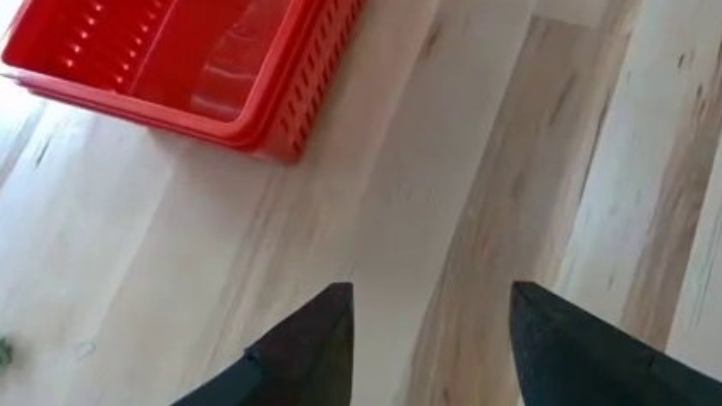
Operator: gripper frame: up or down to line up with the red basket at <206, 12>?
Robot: Go up.
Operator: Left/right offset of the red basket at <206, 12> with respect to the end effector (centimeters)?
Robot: Estimate: 10.0 centimeters left.
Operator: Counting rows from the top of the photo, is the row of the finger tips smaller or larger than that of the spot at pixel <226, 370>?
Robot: The row number is smaller for the finger tips.
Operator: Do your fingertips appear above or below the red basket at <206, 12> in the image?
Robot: In the image, the fingertips are below the red basket at <206, 12>.
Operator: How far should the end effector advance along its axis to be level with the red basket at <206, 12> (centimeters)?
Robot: 19.2 centimeters along the approach axis.
